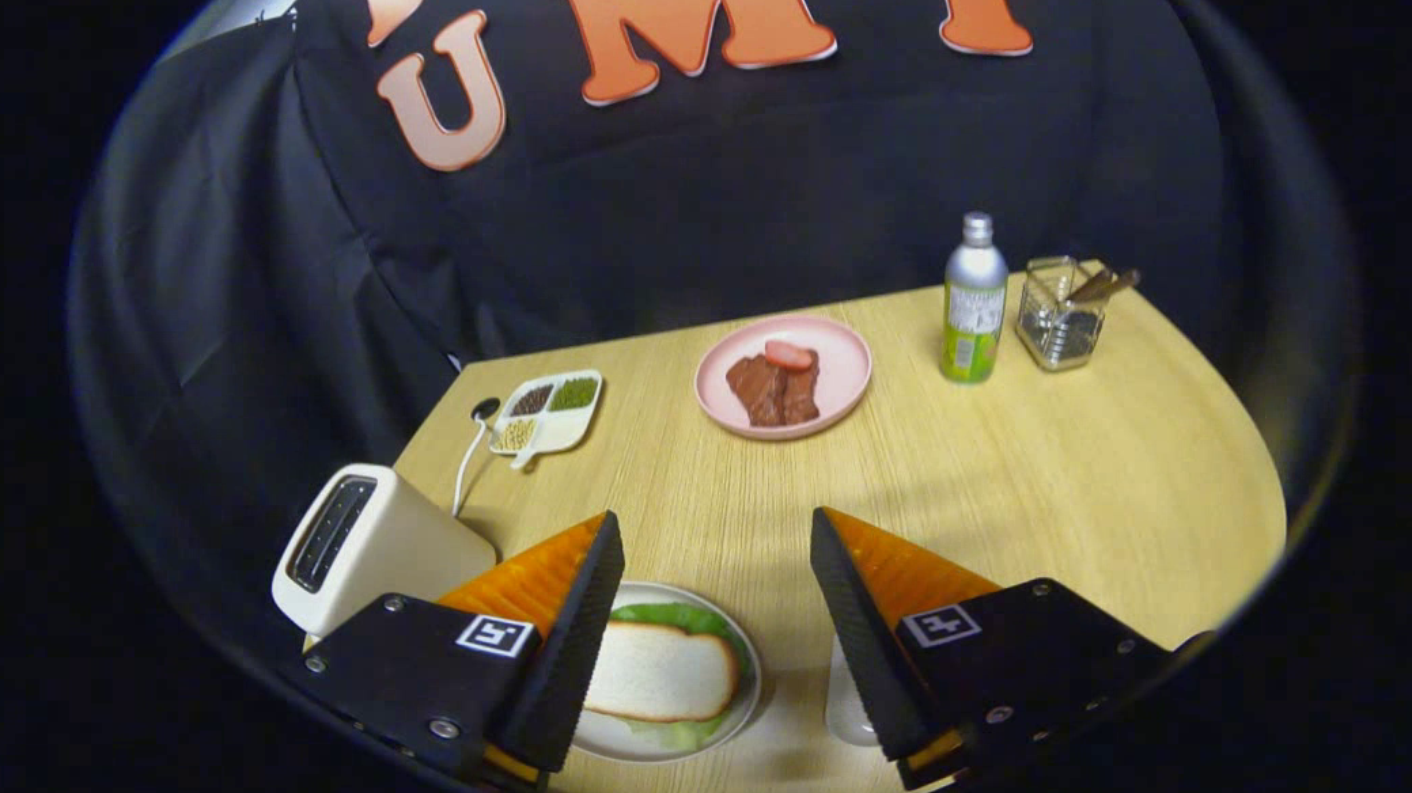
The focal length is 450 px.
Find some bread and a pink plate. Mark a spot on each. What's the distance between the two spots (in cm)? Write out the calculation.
Bread: pixel (654, 661), depth ≈ 22.6 cm
Pink plate: pixel (812, 332), depth ≈ 55.2 cm
Gap in the image plane ≈ 31.3 cm
Depth gap = 55.2 − 22.6 = 32.6 cm
Straight-line distance = √(gap in the image plane² + depth gap²) = √(31.3² + 32.6²) = 45.2 cm
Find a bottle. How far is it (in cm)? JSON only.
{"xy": [975, 264], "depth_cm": 33.3}
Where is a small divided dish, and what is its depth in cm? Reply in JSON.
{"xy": [540, 424], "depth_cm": 53.2}
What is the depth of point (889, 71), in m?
0.44
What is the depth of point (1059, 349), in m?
0.36
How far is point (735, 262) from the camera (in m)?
0.68
